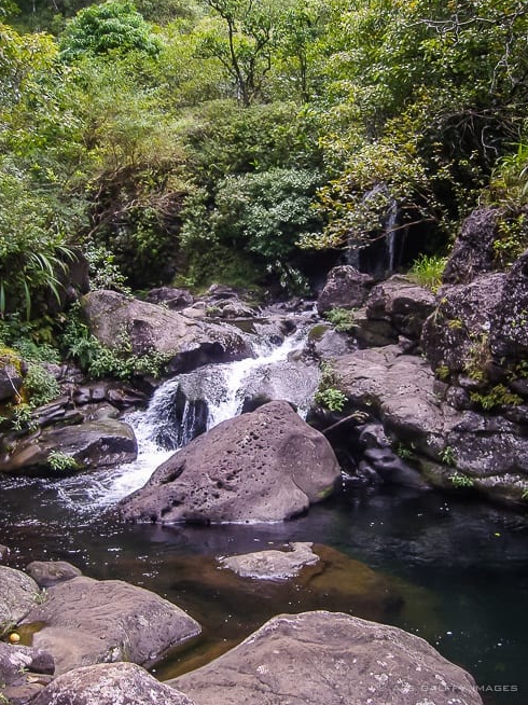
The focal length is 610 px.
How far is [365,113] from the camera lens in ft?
43.2

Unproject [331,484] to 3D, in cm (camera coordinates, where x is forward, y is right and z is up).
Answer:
(833, 92, -180)

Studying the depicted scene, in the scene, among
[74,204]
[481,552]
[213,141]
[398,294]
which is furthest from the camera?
[213,141]

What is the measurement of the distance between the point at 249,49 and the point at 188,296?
961 cm

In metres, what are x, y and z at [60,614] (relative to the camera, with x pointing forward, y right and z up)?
(4.83, -1.60, -2.07)

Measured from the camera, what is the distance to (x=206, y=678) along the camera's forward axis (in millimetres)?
3720

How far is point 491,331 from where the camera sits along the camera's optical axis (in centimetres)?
795

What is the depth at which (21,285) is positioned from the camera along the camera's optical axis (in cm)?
1106

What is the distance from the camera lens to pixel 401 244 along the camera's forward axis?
47.1 ft

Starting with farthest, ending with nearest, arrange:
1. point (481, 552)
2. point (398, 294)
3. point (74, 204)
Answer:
point (74, 204) > point (398, 294) > point (481, 552)

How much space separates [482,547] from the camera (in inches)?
269

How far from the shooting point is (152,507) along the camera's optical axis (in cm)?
777

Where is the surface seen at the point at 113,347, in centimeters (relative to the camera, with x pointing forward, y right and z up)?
(1180, -291, 9)

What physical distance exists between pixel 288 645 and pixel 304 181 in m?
13.9

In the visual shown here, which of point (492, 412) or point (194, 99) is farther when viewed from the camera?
point (194, 99)

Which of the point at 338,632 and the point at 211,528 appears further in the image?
the point at 211,528

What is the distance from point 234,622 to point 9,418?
20.0 feet

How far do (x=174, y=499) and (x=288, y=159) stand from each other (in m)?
12.4

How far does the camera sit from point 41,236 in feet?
37.3

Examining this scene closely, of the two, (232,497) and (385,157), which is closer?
(232,497)

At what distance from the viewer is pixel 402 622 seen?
5.22 metres

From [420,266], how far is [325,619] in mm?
8855

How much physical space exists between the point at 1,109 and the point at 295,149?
9711 millimetres
